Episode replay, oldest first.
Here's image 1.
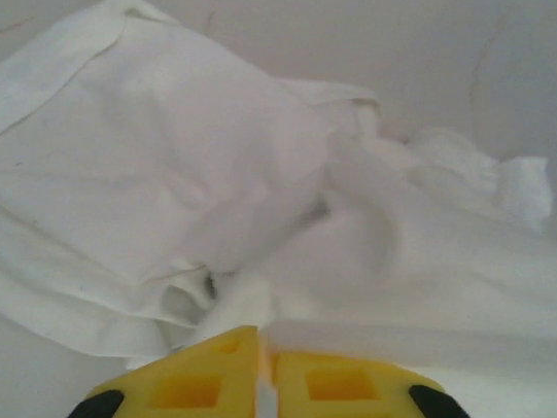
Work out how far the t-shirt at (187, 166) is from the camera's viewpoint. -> roughly 269 mm
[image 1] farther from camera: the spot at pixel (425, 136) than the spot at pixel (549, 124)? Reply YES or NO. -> NO
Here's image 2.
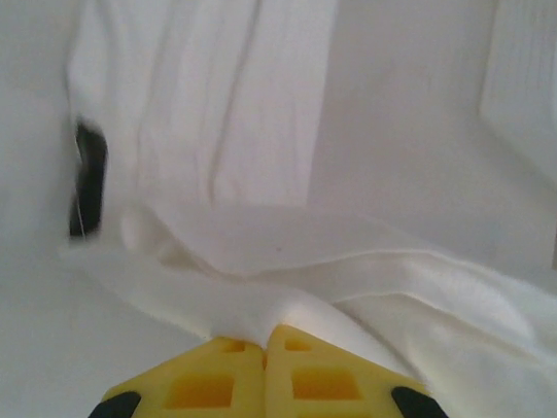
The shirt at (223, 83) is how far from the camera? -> roughly 307 mm
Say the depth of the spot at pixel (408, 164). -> roughly 447 mm
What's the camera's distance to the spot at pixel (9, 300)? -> roughly 223 mm
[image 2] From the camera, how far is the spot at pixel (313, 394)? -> roughly 74 mm
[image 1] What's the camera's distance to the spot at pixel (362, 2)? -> roughly 359 mm
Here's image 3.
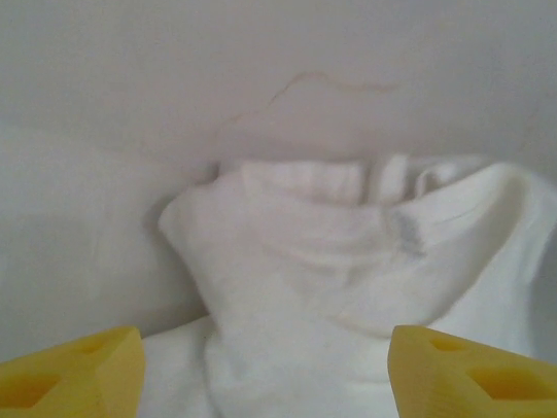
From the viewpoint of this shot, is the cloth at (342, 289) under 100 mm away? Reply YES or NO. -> NO
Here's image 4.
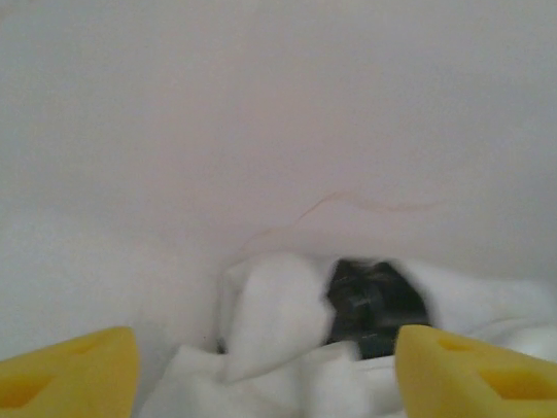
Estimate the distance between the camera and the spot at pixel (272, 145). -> roughly 246 mm
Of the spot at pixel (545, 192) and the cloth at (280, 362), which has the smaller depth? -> the cloth at (280, 362)
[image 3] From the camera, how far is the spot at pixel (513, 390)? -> roughly 74 mm
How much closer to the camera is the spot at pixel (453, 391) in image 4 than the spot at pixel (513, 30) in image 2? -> 447 mm
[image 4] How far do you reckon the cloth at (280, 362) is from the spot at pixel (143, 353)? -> roughly 65 mm
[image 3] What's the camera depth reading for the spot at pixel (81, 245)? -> roughly 159 mm
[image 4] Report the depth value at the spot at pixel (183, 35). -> roughly 250 mm
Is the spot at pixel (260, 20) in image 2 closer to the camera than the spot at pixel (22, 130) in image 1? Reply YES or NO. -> NO
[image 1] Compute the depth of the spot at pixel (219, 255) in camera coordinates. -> roughly 253 mm
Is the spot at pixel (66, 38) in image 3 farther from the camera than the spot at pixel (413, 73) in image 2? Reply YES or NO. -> NO
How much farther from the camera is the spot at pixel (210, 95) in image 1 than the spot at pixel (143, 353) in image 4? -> 96 mm
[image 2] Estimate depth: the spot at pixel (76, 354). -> roughly 245 mm
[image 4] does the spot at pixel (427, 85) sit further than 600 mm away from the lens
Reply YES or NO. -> NO
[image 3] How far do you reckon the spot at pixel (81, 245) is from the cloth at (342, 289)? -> roughly 115 mm
